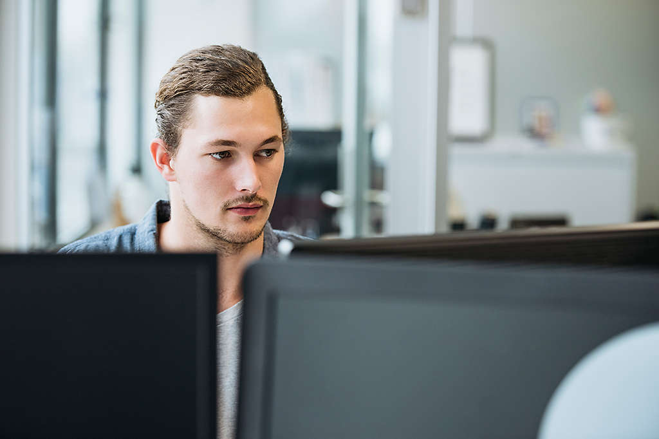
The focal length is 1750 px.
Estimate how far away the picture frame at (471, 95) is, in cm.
623.7
